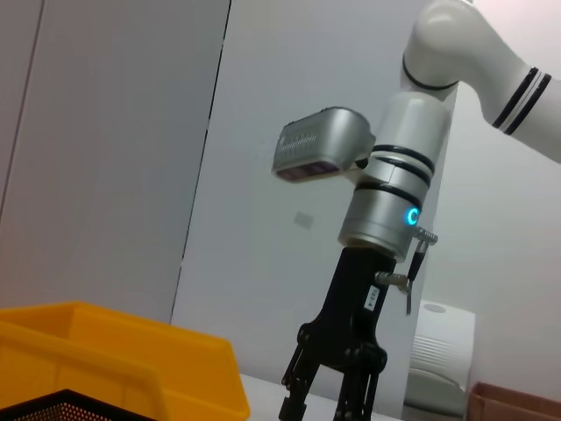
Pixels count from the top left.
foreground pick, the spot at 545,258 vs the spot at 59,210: the spot at 59,210
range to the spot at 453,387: 2.4 m
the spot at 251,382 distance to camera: 0.8 m
